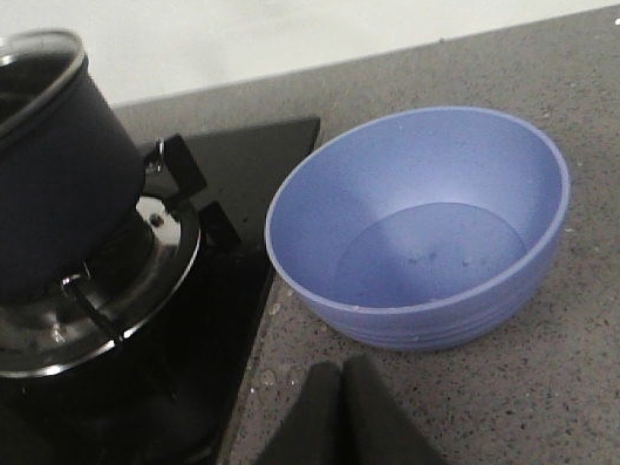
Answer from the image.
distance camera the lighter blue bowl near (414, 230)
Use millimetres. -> About 345 mm.
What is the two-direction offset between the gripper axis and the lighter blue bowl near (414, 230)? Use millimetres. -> Right: 45 mm and down: 41 mm.
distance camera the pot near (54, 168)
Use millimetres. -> About 299 mm.
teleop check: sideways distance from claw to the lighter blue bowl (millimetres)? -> Right: 45 mm.
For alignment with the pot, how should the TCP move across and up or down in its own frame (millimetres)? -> Left: 147 mm and up: 4 mm.
